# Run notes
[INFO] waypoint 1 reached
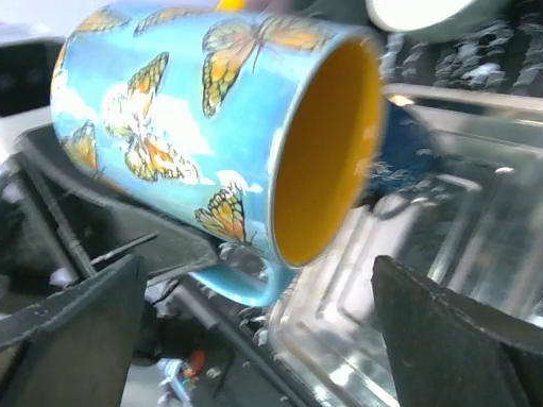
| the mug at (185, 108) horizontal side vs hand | left |
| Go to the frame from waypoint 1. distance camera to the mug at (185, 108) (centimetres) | 13 |
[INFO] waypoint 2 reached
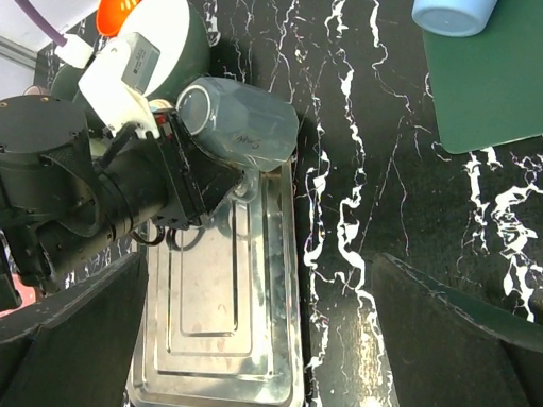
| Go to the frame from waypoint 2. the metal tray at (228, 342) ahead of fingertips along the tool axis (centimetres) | 10 |
